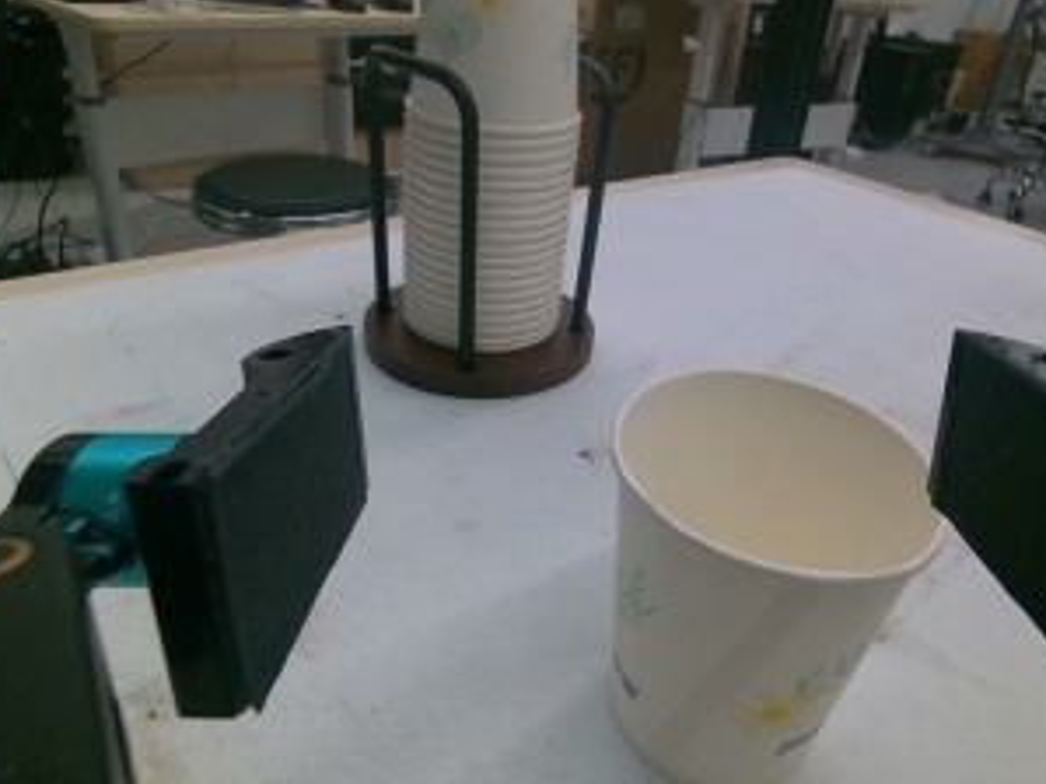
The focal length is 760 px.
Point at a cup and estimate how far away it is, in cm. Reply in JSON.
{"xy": [778, 523], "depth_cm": 19.5}
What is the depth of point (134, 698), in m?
0.182
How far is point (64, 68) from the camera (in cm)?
220.7
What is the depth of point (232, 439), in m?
0.070
